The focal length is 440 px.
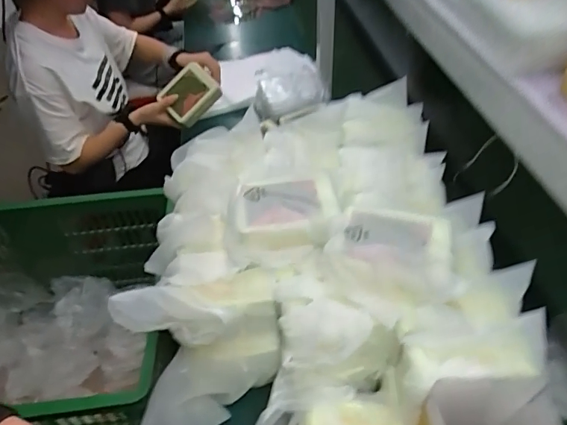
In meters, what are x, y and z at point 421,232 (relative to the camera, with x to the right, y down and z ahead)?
(0.169, 0.024, 0.543)

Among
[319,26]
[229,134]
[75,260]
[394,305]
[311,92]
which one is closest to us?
[394,305]

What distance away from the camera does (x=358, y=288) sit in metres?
0.53

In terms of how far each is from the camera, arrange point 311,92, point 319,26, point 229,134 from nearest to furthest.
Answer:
point 229,134, point 311,92, point 319,26

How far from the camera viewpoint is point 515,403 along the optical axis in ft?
1.68

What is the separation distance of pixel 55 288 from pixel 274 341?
2.263ft

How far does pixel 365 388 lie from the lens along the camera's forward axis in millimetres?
615

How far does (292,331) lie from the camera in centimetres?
54.3

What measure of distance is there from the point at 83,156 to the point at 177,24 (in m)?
0.76

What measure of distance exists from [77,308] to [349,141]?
715 mm

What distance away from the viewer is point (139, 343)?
0.99 meters

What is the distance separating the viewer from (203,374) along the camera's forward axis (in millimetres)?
622

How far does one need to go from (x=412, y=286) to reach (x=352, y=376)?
0.18m

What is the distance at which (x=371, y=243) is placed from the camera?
538 millimetres

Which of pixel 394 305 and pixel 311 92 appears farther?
pixel 311 92

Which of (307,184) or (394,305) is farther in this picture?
(307,184)

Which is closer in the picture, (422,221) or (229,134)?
(422,221)

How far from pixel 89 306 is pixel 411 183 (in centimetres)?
76.2

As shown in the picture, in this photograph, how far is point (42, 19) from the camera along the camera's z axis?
3.542 feet

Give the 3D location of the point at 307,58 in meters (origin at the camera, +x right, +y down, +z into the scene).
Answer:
(0.077, -0.505, 1.448)

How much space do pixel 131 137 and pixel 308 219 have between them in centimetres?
75.7

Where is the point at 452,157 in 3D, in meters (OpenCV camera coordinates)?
(0.416, -0.135, 1.089)

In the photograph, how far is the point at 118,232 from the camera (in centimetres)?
100.6
